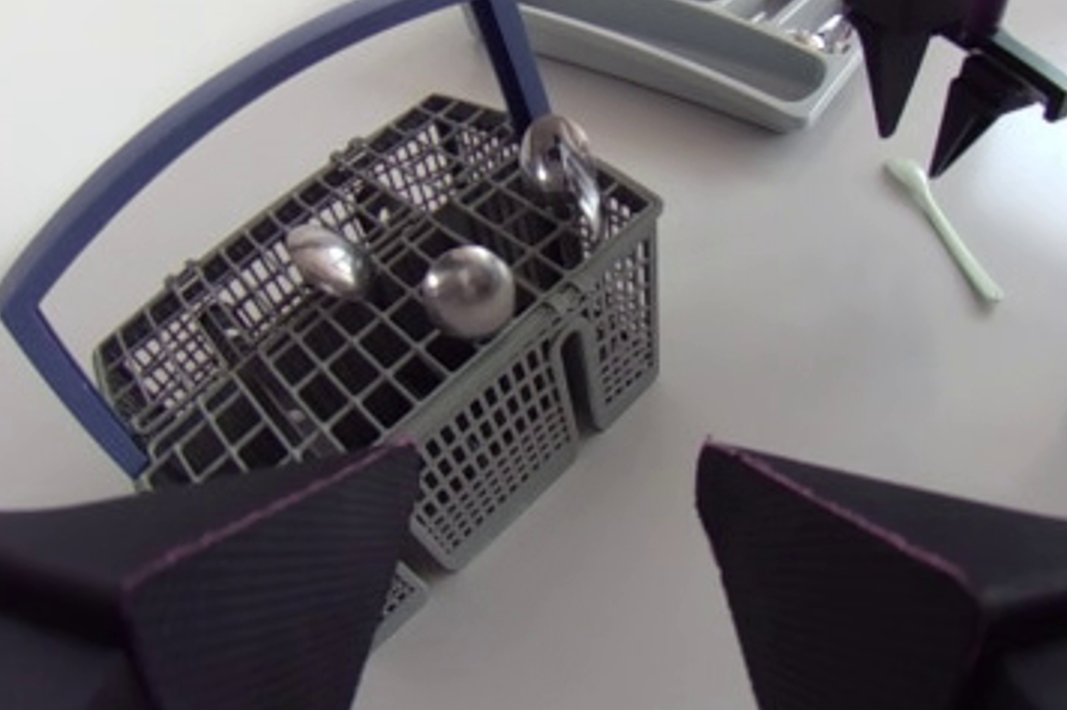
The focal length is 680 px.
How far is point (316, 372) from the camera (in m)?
0.226
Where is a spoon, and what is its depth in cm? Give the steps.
Location: (472, 280)
Edge pixels: (421, 292), (514, 292)
Apparent size = 514 - 421 = 93 px
True size ≈ 2.8 cm
Depth = focal length * true size / apparent size = 680 * 2.8 / 93 = 20.5 cm
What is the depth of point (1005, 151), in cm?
42.6
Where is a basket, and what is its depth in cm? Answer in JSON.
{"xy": [259, 372], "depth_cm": 23.3}
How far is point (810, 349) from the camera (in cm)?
34.6
